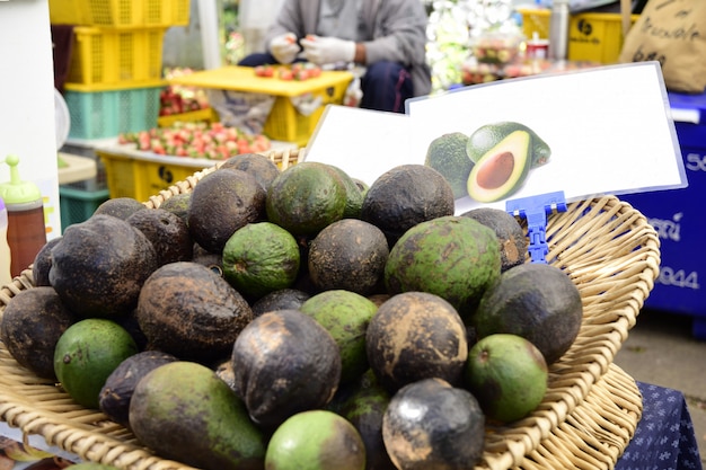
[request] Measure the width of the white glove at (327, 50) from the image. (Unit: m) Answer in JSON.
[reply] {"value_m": 0.09}
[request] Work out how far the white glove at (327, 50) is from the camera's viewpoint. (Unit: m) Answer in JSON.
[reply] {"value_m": 4.02}
